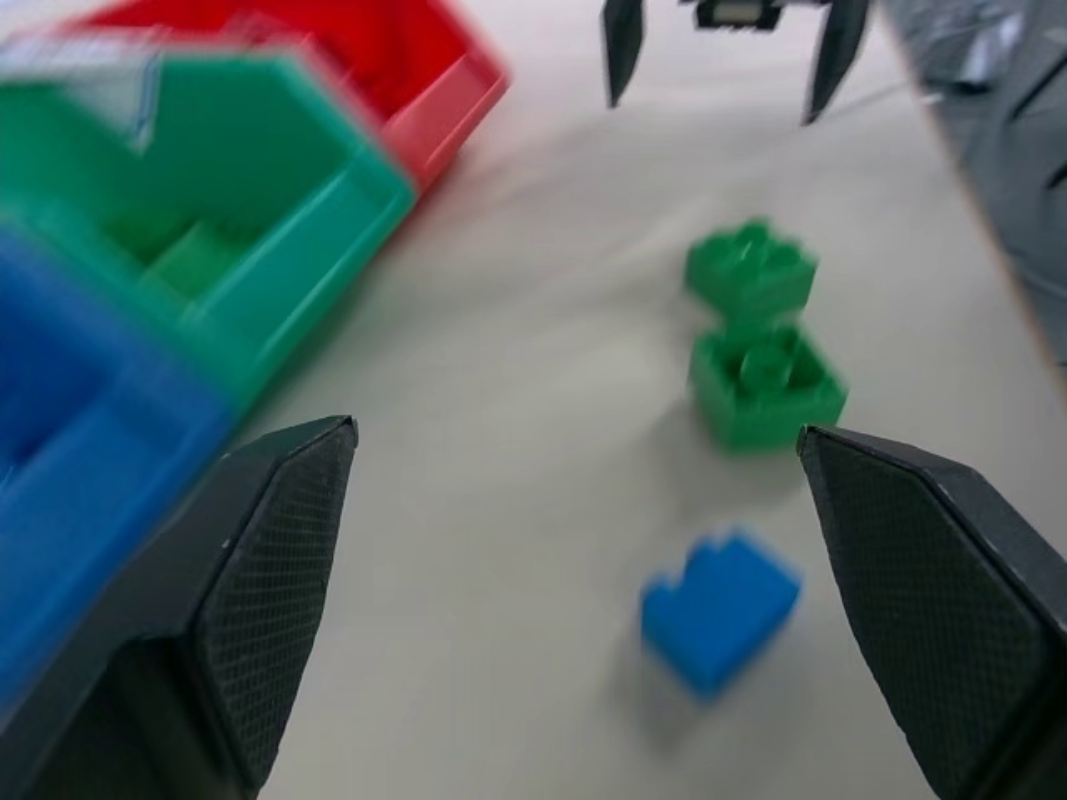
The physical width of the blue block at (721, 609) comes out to 2.2 centimetres.
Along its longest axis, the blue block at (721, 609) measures 3.4 centimetres.
